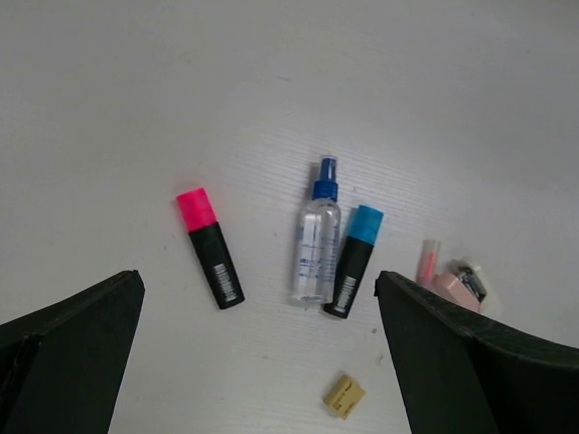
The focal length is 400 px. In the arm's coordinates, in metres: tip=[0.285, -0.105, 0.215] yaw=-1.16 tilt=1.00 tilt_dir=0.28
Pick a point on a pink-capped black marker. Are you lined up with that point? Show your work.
Pink-capped black marker: at (205, 235)
Spot straight below the gripper: (222, 277)
Offset right in the picture ≈ -0.014 m
Offset up in the picture ≈ 0.036 m
Picture right, in the arm's axes = (cos(yaw), sin(yaw)) = (cos(-1.16), sin(-1.16)) = (0.399, -0.917)
Picture up, in the arm's axes = (-sin(yaw), cos(yaw)) = (0.917, 0.399)
Move = offset right × picture right + offset up × picture up = -0.014 × (0.399, -0.917) + 0.036 × (0.917, 0.399) = (0.027, 0.027) m
New position = tip + move = (0.285, -0.105) + (0.027, 0.027) = (0.312, -0.078) m
Distance to move = √(0.027² + 0.027²) = 0.038 m
Lined up (within 0.02 m)? 0.038 ≥ 0.02, so no
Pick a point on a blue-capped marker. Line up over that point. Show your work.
Blue-capped marker: at (365, 230)
Spot straight below the gripper: (222, 277)
Offset right in the picture ≈ 0.130 m
Offset up in the picture ≈ 0.043 m
Picture right, in the arm's axes = (cos(yaw), sin(yaw)) = (cos(-1.16), sin(-1.16)) = (0.399, -0.917)
Picture up, in the arm's axes = (-sin(yaw), cos(yaw)) = (0.917, 0.399)
Move = offset right × picture right + offset up × picture up = 0.130 × (0.399, -0.917) + 0.043 × (0.917, 0.399) = (0.091, -0.102) m
New position = tip + move = (0.285, -0.105) + (0.091, -0.102) = (0.376, -0.207) m
Distance to move = √(0.091² + (-0.102)²) = 0.137 m
Already lined up (within 0.02 m)? 0.137 ≥ 0.02, so no
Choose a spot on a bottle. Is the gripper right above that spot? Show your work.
Bottle: at (317, 248)
Spot straight below the gripper: (222, 277)
Offset right in the picture ≈ 0.083 m
Offset up in the picture ≈ 0.026 m
Picture right, in the arm's axes = (cos(yaw), sin(yaw)) = (cos(-1.16), sin(-1.16)) = (0.399, -0.917)
Picture up, in the arm's axes = (-sin(yaw), cos(yaw)) = (0.917, 0.399)
Move = offset right × picture right + offset up × picture up = 0.083 × (0.399, -0.917) + 0.026 × (0.917, 0.399) = (0.057, -0.066) m
New position = tip + move = (0.285, -0.105) + (0.057, -0.066) = (0.342, -0.171) m
Distance to move = √(0.057² + (-0.066)²) = 0.087 m
Lined up (within 0.02 m)? 0.087 ≥ 0.02, so no
